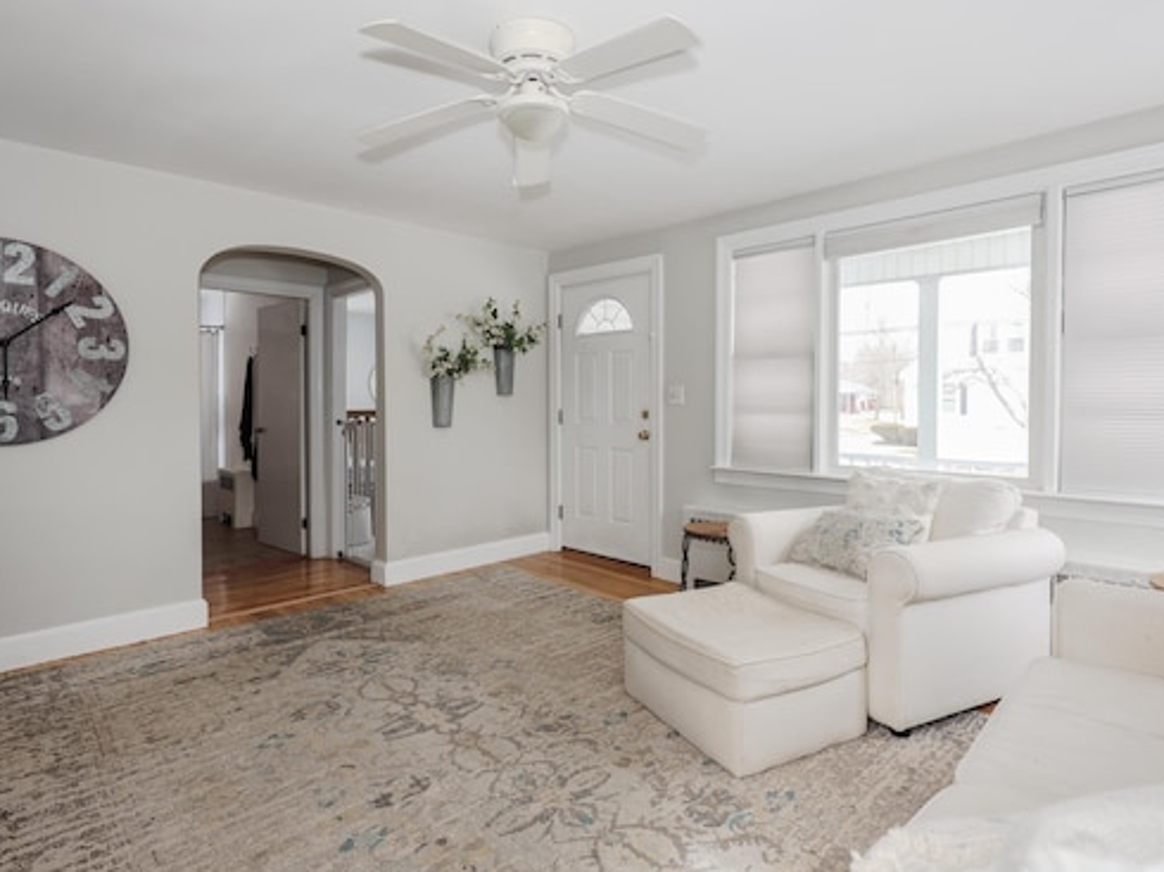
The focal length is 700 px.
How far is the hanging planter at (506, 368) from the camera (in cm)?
522.7
